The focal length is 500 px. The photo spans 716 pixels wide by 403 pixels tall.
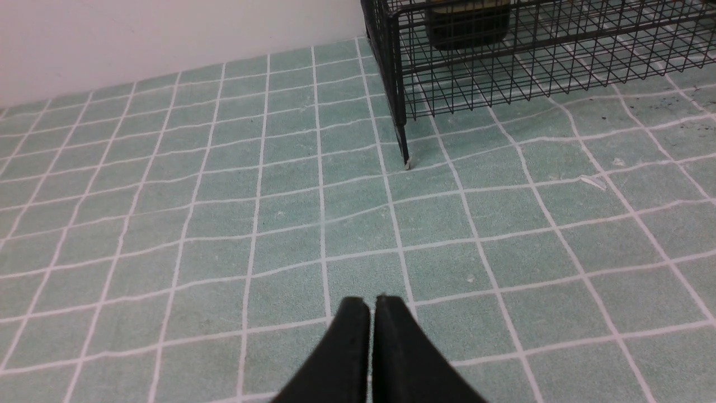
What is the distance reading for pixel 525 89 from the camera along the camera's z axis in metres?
0.432

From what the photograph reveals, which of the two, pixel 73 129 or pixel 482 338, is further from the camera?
pixel 73 129

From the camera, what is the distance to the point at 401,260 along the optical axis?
0.304 m

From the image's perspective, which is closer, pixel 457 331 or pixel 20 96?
pixel 457 331

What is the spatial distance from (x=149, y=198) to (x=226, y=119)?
113 mm

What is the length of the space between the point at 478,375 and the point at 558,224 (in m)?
0.116

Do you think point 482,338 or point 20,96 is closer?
point 482,338

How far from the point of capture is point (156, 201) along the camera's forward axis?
38.6cm

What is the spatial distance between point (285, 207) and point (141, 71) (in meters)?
0.310

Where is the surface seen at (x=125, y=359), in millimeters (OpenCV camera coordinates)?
(-128, 82, 276)

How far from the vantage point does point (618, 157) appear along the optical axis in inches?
13.73

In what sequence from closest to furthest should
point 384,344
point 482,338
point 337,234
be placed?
point 384,344 < point 482,338 < point 337,234

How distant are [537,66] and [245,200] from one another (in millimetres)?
289

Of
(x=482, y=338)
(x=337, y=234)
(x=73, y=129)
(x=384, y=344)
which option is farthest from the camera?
(x=73, y=129)

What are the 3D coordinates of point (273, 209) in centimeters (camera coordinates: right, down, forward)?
(-6.3, 0.1, 36.0)

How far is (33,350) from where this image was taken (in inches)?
11.41

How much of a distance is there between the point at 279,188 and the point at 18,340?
18.6 centimetres

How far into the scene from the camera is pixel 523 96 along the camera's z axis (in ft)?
1.393

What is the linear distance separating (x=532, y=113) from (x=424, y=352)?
35.4 centimetres

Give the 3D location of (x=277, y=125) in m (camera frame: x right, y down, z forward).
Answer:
(-0.073, -0.073, 0.445)

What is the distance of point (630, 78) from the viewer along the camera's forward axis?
0.421m

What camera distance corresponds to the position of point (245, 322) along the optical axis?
28.5cm

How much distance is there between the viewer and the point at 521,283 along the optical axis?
28.0cm
